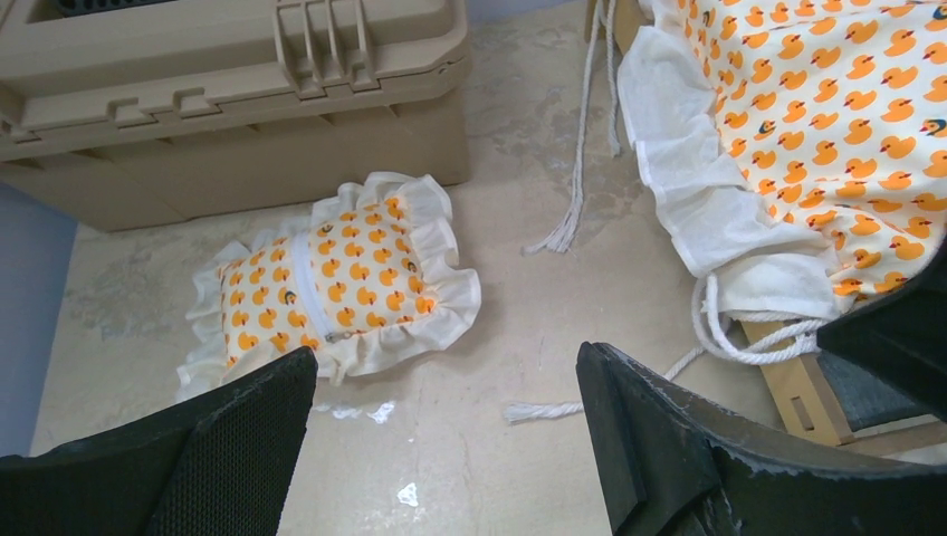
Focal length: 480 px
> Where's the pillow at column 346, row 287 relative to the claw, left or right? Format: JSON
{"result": "left"}
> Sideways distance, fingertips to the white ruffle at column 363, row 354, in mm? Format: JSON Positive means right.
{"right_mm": -86}
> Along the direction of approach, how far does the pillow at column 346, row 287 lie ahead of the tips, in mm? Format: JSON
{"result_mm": 174}
